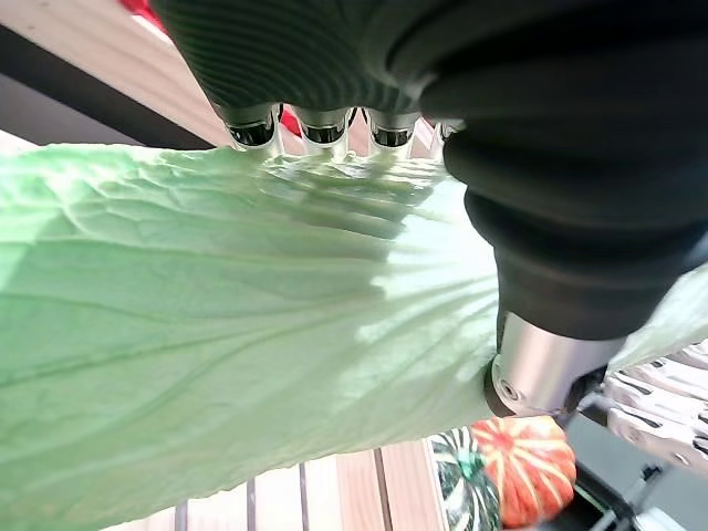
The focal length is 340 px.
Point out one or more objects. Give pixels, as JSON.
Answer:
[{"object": "leaves", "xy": [220, 333]}]

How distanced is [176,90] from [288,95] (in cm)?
24.4

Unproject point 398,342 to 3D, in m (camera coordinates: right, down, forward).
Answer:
(0.011, 0.018, 0.107)

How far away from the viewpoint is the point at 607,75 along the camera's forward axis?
46mm

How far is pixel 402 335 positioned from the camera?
0.353ft

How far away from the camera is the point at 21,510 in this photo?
69 mm

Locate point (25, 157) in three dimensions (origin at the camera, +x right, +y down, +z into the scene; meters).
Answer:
(-0.107, -0.041, 0.109)

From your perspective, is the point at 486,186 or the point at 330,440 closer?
the point at 486,186

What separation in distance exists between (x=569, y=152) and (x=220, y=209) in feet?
0.303

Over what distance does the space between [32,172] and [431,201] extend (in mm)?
128

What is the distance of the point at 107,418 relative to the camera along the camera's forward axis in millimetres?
81

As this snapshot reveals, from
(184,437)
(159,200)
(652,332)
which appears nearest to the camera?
(184,437)

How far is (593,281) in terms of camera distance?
0.210 ft

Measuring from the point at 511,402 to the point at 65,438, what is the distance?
11.3 centimetres

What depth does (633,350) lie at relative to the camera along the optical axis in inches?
6.05

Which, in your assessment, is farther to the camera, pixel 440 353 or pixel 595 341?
pixel 440 353

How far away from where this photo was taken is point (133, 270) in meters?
0.093

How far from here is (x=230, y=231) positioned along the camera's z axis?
103 mm
